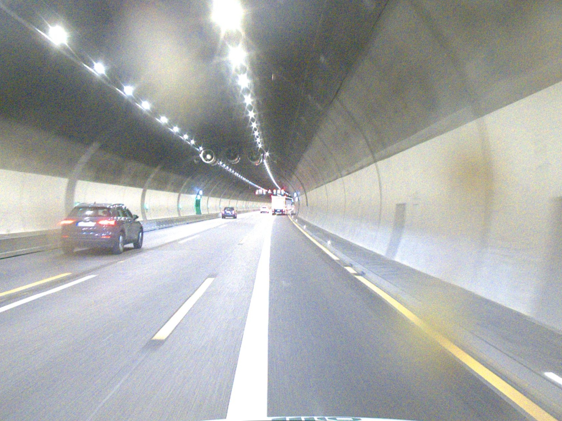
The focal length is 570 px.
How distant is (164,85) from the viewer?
32.0 meters

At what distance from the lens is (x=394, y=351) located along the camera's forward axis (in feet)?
20.4

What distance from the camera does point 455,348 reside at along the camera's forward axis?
20.8 feet

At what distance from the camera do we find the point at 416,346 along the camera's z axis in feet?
21.3

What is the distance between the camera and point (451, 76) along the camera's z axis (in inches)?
414

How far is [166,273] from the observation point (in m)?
13.4

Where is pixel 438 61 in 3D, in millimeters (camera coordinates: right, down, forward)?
(2978, -2684, 10693)

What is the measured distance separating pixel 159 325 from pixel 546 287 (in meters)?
5.15

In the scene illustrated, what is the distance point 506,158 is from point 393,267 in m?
5.41

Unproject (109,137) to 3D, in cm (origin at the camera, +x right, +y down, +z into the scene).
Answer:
(-1121, -458, 3706)

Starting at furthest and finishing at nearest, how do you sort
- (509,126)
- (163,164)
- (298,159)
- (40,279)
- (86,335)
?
(163,164)
(298,159)
(40,279)
(509,126)
(86,335)

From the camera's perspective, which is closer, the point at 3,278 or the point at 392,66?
the point at 3,278

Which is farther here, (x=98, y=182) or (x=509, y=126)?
(x=98, y=182)

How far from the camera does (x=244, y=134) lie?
5325 cm

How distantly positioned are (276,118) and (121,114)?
375 inches

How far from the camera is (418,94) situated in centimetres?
1272

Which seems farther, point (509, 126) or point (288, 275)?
point (288, 275)

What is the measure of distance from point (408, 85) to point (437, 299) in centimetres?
559

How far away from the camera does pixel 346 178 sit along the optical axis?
93.2 ft

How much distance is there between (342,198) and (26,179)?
16779 mm

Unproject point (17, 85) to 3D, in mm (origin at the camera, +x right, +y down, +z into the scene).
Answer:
(-10643, -4802, 22959)

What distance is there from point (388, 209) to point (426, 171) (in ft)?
15.5

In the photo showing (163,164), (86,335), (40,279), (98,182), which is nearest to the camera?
(86,335)
